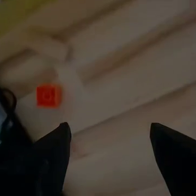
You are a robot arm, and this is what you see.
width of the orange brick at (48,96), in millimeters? That'd be about 39mm.
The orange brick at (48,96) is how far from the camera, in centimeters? I'd say 26.7cm.
